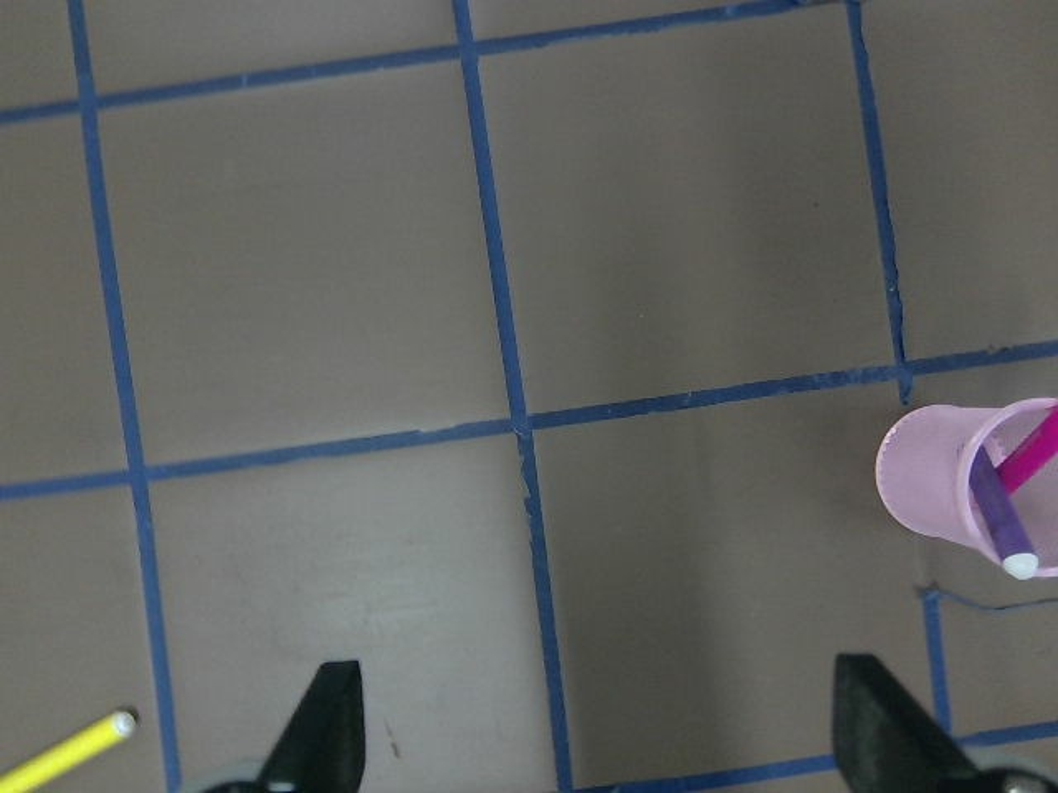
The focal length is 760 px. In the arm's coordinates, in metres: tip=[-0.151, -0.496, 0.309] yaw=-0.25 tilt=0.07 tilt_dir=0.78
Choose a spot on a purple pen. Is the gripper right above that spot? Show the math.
Purple pen: at (1009, 536)
Going straight down, the gripper lands at: (535, 469)
Offset right in the image ~ 0.233 m
Offset up in the image ~ -0.023 m
Image right, in the arm's axes = (cos(yaw), sin(yaw)) = (cos(-0.25), sin(-0.25)) = (0.969, -0.247)
Image up, in the arm's axes = (-sin(yaw), cos(yaw)) = (0.247, 0.969)
Move = offset right * image right + offset up * image up = 0.233 * (0.969, -0.247) + (-0.023) * (0.247, 0.969) = (0.220, -0.080) m
New position = tip + move = (-0.151, -0.496) + (0.220, -0.080) = (0.069, -0.576) m
Distance to move = sqrt(0.220**2 + (-0.080)**2) = 0.234 m
Lined up (within 0.02 m)? 0.234 >= 0.02, so no
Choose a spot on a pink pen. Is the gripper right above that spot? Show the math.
Pink pen: at (1034, 453)
Going straight down, the gripper lands at: (535, 469)
Offset right in the image ~ 0.256 m
Offset up in the image ~ 0.016 m
Image right, in the arm's axes = (cos(yaw), sin(yaw)) = (cos(-0.25), sin(-0.25)) = (0.969, -0.247)
Image up, in the arm's axes = (-sin(yaw), cos(yaw)) = (0.247, 0.969)
Move = offset right * image right + offset up * image up = 0.256 * (0.969, -0.247) + 0.016 * (0.247, 0.969) = (0.252, -0.048) m
New position = tip + move = (-0.151, -0.496) + (0.252, -0.048) = (0.101, -0.544) m
Distance to move = sqrt(0.252**2 + (-0.048)**2) = 0.257 m
Lined up (within 0.02 m)? 0.257 >= 0.02, so no
